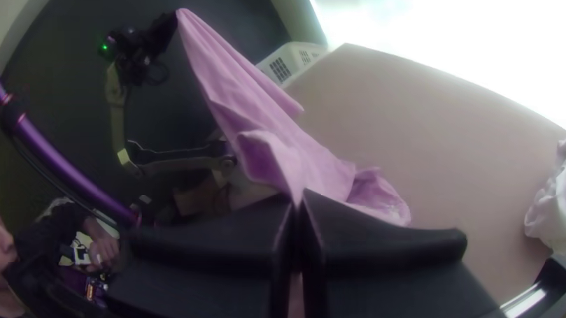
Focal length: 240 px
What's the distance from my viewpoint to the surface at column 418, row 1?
Somewhere near 61.5 cm.
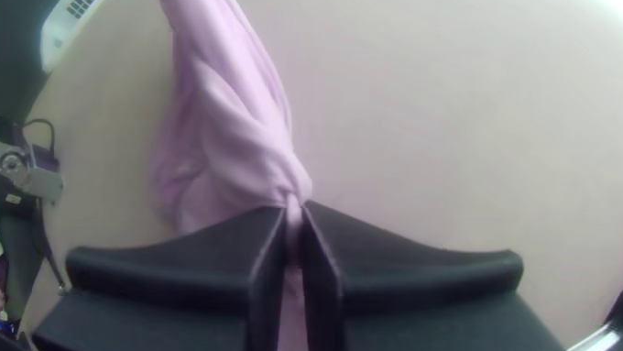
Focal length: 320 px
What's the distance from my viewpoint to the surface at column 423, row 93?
Somewhere near 25.1 cm.
